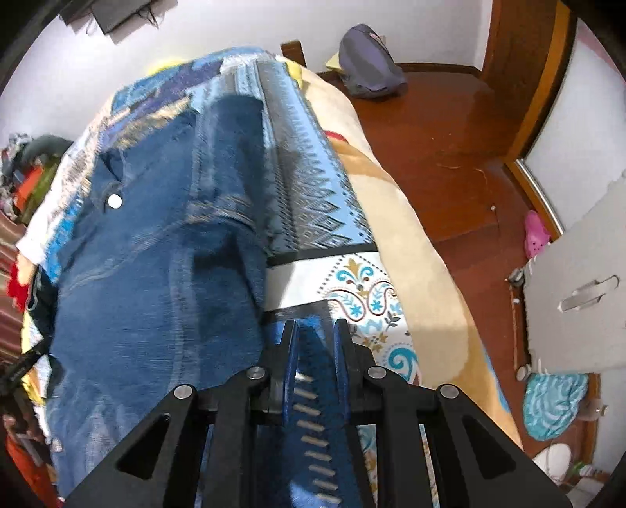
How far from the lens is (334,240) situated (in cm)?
16.2

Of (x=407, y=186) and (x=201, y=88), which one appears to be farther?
(x=407, y=186)

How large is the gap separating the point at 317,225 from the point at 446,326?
0.12 meters

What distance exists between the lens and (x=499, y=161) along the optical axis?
0.81 metres

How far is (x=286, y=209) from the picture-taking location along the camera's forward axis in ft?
0.55

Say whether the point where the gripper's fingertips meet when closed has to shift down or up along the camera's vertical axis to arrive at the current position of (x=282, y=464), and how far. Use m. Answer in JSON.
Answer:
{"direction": "down", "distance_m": 0.079}

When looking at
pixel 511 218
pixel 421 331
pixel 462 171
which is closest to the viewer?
pixel 421 331

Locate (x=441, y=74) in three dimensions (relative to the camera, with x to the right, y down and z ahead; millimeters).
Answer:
(891, -1348, 1134)

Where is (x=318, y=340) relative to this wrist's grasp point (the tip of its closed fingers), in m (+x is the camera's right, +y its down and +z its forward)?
(0.000, 0.008, 0.005)

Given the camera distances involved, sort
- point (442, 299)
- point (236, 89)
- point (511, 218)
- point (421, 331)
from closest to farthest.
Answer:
1. point (421, 331)
2. point (442, 299)
3. point (236, 89)
4. point (511, 218)

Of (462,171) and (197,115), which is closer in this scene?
(197,115)

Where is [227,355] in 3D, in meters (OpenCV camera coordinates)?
(-0.049, 0.050, 0.119)

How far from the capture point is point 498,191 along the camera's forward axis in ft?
2.50

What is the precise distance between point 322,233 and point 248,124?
0.09 metres

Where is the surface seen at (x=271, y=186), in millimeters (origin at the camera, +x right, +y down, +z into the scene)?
(-35, -59, 175)

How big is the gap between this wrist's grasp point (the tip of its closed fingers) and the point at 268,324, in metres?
0.03

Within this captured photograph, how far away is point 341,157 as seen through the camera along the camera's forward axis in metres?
0.22

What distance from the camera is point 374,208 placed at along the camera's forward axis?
0.19 m

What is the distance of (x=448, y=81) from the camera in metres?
1.10

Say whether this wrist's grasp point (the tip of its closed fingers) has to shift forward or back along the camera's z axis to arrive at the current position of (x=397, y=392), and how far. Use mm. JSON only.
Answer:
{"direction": "back", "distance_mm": 65}

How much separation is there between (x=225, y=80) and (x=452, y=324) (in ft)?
1.52

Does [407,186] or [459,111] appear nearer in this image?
[407,186]

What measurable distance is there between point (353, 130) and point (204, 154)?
0.963ft

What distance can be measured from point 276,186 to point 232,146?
0.06 metres

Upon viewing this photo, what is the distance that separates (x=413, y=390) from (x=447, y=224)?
842mm

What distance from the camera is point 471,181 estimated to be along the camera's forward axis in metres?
0.80

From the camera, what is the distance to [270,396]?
6.8 cm
